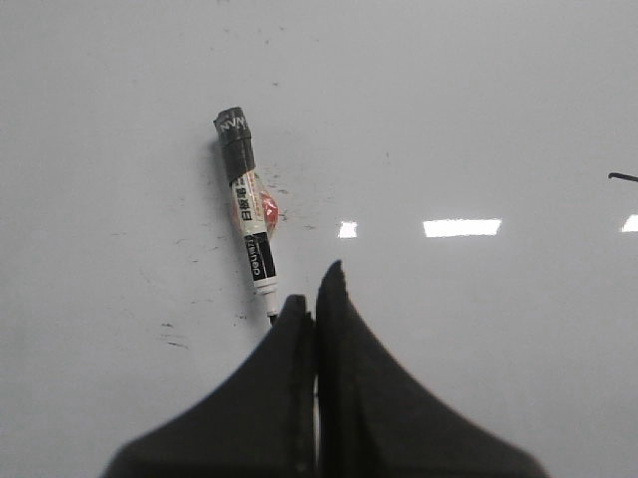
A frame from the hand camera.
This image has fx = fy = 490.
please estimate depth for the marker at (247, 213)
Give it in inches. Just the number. 11.9
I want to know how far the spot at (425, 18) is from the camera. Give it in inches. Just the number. 13.4
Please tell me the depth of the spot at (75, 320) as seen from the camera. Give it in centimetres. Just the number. 31.9
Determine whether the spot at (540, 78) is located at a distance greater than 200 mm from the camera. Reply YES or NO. YES
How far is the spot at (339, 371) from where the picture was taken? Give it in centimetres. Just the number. 8.7
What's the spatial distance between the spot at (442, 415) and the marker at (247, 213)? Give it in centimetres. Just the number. 24.1
